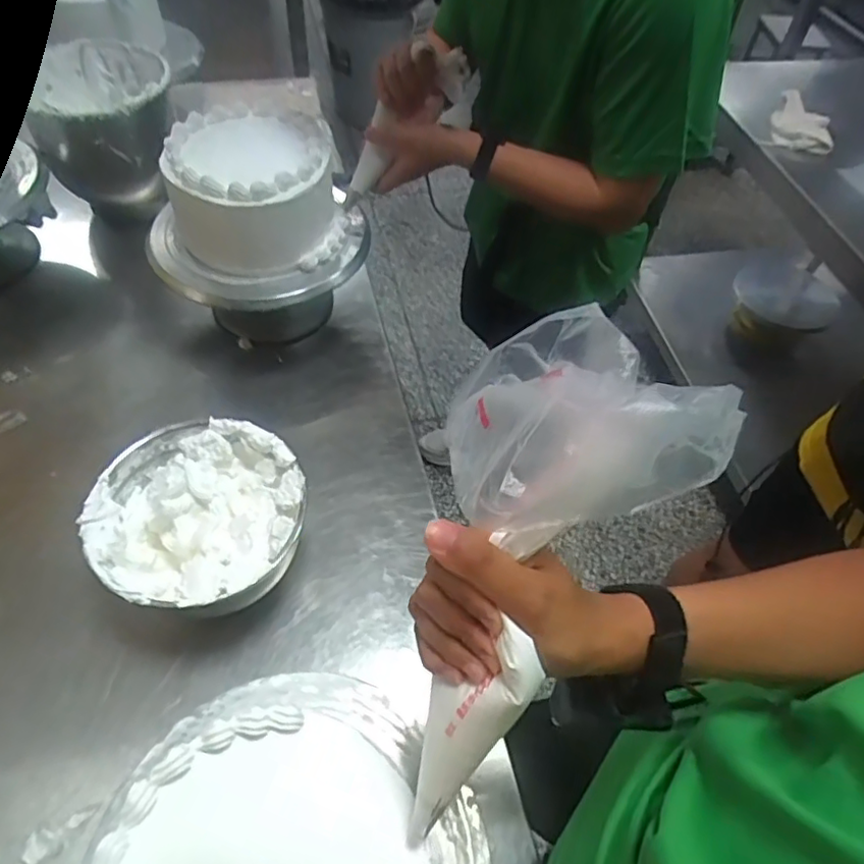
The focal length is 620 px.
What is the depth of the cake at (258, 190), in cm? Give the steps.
Opposite edges: (159, 167), (334, 167)
Real span ≈ 22.3 cm
Apparent span = 334 - 159 = 175 px
Depth = focal length × real span / apparent span = 620 × 22.3 / 175 = 79.0 cm
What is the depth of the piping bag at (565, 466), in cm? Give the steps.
Opposite edges: (746, 414), (408, 833)
Real span ≈ 25.8 cm
Apparent span = √((746 - 408)² + (833 - 414)²) = 538 px
Depth = focal length × real span / apparent span = 620 × 25.8 / 538 = 29.7 cm
